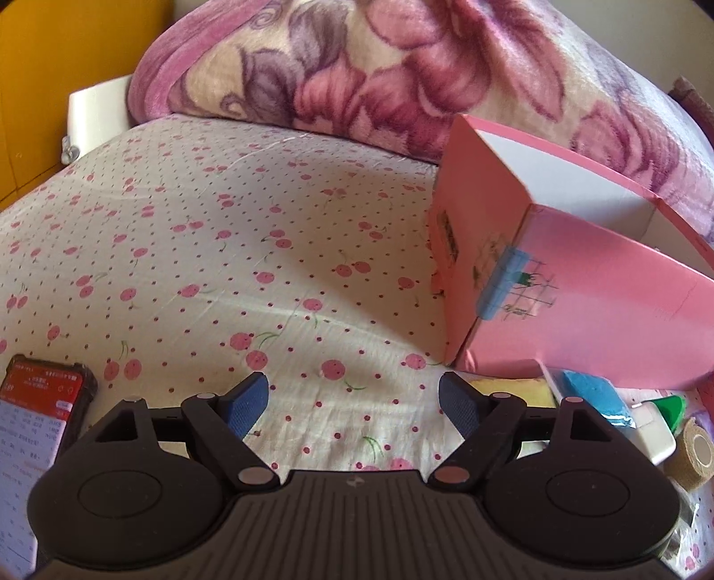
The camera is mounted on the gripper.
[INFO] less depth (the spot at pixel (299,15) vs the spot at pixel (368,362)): The spot at pixel (368,362)
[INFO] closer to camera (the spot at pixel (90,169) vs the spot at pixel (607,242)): The spot at pixel (607,242)
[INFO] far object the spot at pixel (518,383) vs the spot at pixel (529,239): The spot at pixel (518,383)
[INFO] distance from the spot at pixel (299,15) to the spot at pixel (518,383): 59.8cm
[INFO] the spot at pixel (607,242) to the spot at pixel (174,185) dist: 37.5cm
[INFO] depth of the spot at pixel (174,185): 31.0cm
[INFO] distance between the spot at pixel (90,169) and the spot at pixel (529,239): 51.5cm
